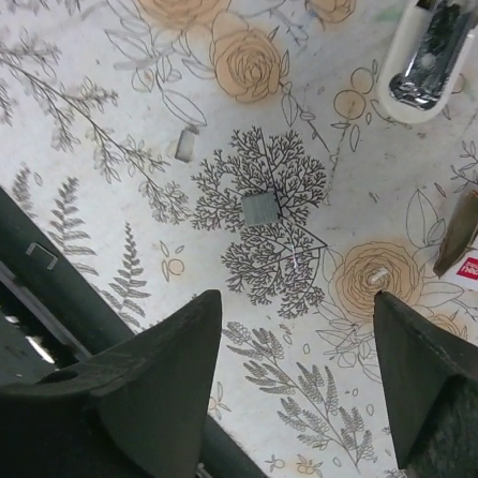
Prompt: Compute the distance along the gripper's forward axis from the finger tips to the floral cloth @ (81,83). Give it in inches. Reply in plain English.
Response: The axial distance from the jaws to the floral cloth is 2.9 inches.

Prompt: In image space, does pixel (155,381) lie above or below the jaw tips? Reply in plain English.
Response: Pixel (155,381) appears below the jaw tips in the picture.

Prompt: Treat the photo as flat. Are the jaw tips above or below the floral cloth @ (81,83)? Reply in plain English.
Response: In the photo, the jaw tips are below the floral cloth @ (81,83).

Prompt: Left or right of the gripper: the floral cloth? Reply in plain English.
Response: The floral cloth is positioned to the gripper's left.

